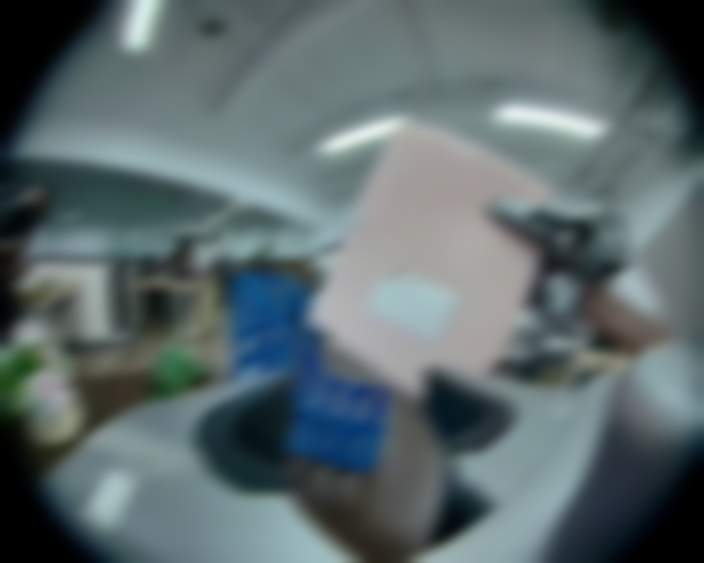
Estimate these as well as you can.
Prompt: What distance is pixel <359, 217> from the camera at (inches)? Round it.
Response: 9 inches

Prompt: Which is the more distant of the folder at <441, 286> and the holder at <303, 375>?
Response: the holder

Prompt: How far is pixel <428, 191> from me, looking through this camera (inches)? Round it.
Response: 7 inches

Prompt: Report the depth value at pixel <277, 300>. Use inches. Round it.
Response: 8 inches

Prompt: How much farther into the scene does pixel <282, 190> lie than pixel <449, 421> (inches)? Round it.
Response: 98 inches

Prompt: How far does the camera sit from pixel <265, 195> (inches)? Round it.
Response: 92 inches

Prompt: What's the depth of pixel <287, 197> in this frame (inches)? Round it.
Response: 105 inches

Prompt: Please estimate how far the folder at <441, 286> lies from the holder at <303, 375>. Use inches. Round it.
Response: 11 inches

